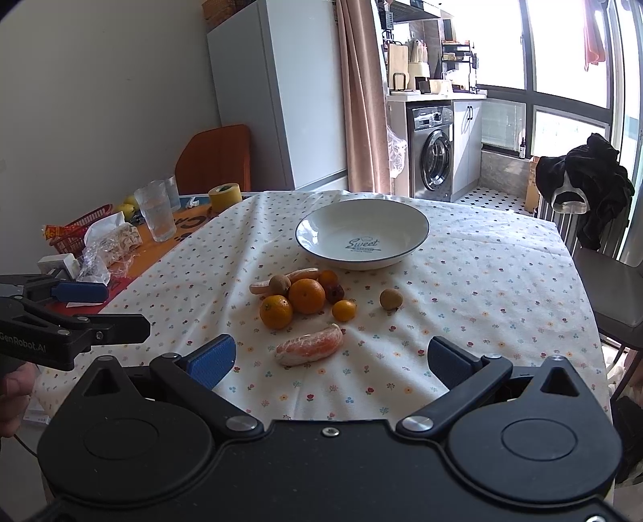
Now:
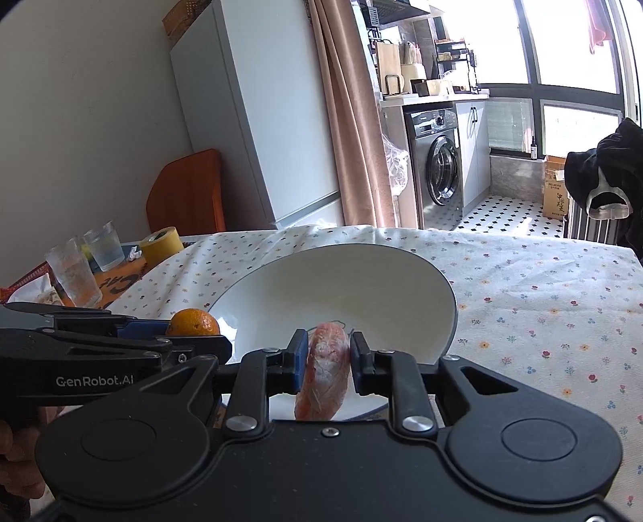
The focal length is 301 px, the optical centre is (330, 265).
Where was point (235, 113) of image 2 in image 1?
[269, 98]
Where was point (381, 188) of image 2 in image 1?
[382, 171]
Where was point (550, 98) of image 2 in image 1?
[543, 105]
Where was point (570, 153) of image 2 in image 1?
[542, 157]
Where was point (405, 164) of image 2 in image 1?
[403, 151]
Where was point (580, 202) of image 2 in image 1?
[547, 197]
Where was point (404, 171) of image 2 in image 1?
[402, 157]
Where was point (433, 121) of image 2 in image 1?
[431, 117]
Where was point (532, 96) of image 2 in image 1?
[526, 101]
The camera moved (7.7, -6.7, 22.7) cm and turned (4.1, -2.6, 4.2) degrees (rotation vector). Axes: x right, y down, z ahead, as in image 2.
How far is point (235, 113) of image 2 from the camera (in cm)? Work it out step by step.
Same point in image 1: (269, 98)
Lens distortion: too large to triangulate
Depth ≈ 86.3 cm
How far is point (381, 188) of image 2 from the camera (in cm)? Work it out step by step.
Same point in image 1: (382, 171)
Lens distortion: small
Without the rotation = (382, 171) rotated by (-4.1, 2.6, -4.2) degrees = (389, 189)
Parallax in x = 389 - 381 = 8 px, too small to triangulate
Depth ≈ 124.4 cm
